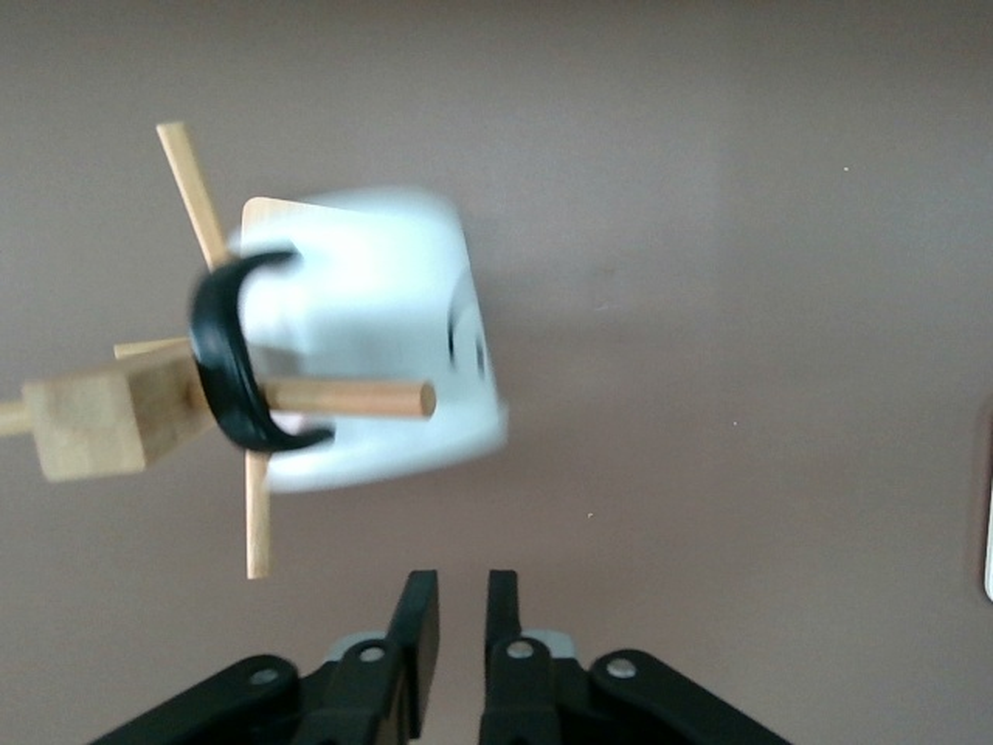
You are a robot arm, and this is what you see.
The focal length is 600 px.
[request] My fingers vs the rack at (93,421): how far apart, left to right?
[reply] left by 9.3 centimeters
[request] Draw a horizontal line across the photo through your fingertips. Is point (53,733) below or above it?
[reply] below
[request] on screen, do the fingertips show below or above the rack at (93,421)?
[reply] below
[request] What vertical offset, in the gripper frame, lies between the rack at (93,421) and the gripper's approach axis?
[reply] up by 5.2 centimeters
